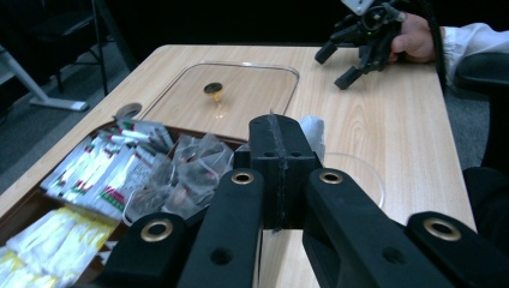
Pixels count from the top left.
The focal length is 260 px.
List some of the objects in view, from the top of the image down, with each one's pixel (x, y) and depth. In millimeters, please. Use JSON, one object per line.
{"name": "black office chair", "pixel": [52, 35], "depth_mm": 1574}
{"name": "black office chair", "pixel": [487, 73], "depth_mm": 360}
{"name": "small gold black object", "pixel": [215, 90], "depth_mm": 427}
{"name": "clear plastic tray", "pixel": [250, 91], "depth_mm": 467}
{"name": "clear round plate", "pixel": [361, 172], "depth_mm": 320}
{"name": "brown tray", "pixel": [35, 204], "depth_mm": 295}

